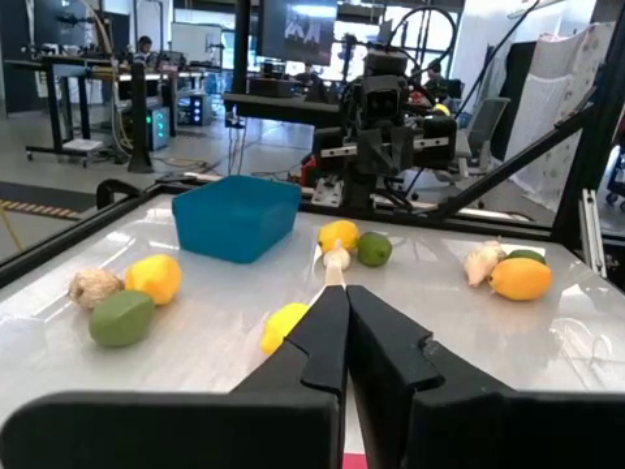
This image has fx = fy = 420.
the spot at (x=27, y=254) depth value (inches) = 18.4
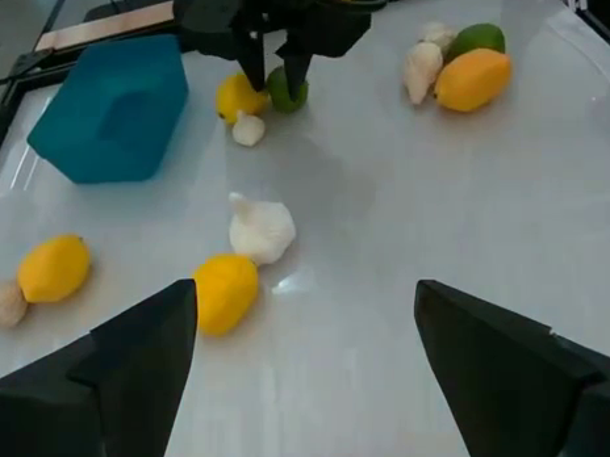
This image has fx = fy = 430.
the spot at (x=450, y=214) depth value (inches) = 14.4
